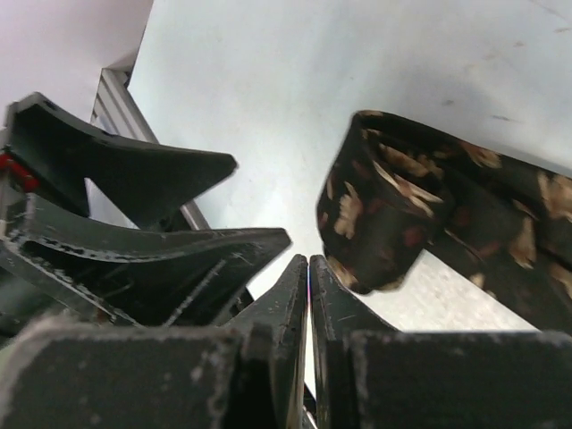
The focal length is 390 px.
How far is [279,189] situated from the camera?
33.0 cm

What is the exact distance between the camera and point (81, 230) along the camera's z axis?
0.143 metres

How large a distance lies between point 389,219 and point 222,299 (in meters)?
0.093

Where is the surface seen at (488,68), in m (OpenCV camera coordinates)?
(0.110, -0.080, 0.202)

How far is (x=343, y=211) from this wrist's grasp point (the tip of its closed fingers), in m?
0.070

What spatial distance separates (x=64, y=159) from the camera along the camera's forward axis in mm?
219

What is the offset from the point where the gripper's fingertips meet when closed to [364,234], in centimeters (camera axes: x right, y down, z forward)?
(3.2, -0.8, 4.7)

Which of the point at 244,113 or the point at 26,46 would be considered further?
the point at 26,46

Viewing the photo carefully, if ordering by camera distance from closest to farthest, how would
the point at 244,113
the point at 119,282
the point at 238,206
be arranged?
the point at 119,282 → the point at 244,113 → the point at 238,206

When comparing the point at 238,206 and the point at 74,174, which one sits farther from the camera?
the point at 238,206

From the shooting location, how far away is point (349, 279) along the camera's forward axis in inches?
8.27

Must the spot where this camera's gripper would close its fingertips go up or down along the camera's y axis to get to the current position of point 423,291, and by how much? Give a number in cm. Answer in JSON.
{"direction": "down", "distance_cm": 3.2}

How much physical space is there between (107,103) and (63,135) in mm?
381

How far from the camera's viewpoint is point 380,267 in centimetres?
19.3

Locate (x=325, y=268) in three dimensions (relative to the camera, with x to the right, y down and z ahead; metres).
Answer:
(0.013, 0.017, 0.122)

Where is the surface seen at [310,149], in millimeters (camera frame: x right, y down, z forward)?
(19, -50, 299)

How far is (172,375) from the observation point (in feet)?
0.108

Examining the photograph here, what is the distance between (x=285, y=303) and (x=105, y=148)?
17.7 cm

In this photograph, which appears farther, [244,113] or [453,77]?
[244,113]

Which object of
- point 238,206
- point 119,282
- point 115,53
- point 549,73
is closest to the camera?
point 119,282

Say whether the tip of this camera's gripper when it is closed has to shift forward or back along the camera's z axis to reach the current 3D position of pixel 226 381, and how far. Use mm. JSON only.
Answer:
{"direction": "back", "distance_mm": 117}

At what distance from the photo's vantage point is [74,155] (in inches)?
8.72

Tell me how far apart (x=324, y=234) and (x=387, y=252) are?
45mm

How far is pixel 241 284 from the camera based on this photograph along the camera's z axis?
203 mm

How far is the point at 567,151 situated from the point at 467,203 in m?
0.053

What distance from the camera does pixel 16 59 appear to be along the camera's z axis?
19.13 inches

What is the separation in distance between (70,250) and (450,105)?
8.05 inches
